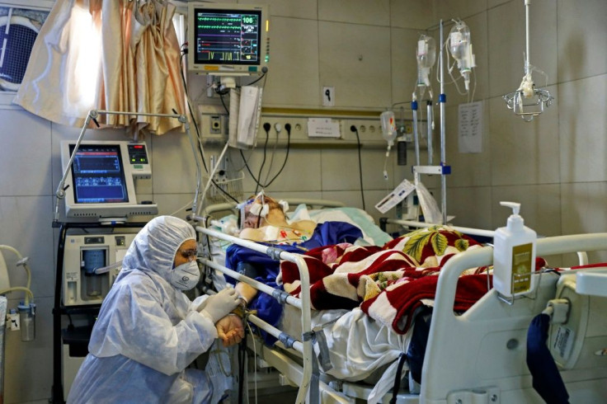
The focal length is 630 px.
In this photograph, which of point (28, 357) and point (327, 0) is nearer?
point (28, 357)

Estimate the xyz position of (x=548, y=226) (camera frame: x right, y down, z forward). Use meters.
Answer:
(1.47, 0.15, 3.81)

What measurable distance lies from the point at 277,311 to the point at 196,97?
79.9 inches

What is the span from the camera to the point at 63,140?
3.65 metres

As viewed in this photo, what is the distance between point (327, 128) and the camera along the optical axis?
14.3 feet

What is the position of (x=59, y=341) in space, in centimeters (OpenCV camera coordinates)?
(-126, 73, 329)

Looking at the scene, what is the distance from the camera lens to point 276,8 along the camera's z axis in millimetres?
4262

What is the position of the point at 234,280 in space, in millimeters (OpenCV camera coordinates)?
(-318, 364, 2934)

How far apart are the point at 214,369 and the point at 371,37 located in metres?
2.76

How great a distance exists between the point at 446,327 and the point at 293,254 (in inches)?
27.5

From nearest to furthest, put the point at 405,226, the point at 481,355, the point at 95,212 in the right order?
the point at 481,355 → the point at 95,212 → the point at 405,226

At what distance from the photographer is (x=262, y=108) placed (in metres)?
4.19

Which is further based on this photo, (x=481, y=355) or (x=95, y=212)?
(x=95, y=212)

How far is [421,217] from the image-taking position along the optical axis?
4.05 m

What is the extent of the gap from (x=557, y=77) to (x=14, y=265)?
3346 mm

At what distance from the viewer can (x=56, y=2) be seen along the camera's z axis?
3689 millimetres

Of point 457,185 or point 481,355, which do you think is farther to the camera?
point 457,185

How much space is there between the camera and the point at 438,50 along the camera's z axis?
4605 millimetres

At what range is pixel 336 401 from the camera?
2.01 m

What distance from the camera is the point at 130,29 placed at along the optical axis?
376 centimetres

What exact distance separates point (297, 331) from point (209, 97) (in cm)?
219

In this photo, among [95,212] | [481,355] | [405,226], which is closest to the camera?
[481,355]

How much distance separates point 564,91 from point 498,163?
691mm
